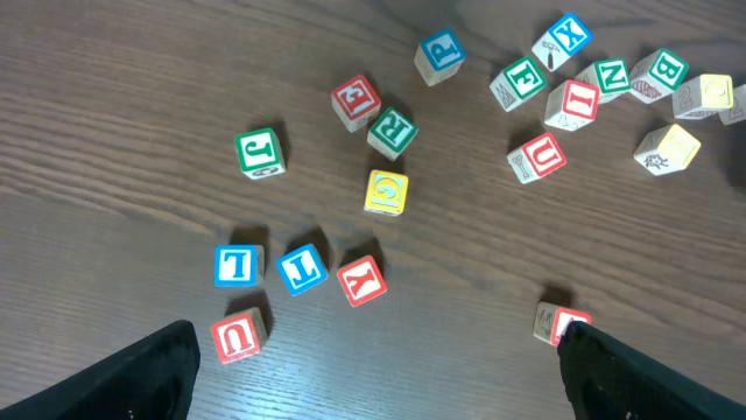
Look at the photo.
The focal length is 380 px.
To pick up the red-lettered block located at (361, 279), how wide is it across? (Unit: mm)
approx. 30 millimeters

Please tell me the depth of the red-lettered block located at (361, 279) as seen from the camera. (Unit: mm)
approx. 286 millimeters

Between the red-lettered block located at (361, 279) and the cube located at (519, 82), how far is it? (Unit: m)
approx. 0.205 meters

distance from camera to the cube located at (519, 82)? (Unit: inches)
approx. 12.2 inches

